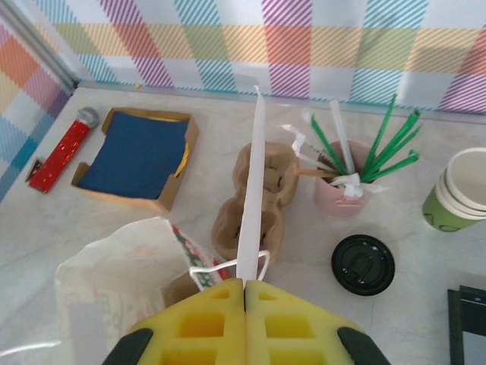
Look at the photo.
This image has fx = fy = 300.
Is the lid near (x=361, y=261) less than 4.3 cm wide? Yes or no? No.
For the brown pulp cup carrier near (x=281, y=180) to end up at the lid near (x=361, y=261), does it shift right or left? Right.
Toward the brown pulp cup carrier near (x=281, y=180), does the lid near (x=361, y=261) need to move up or down in the image? Up.
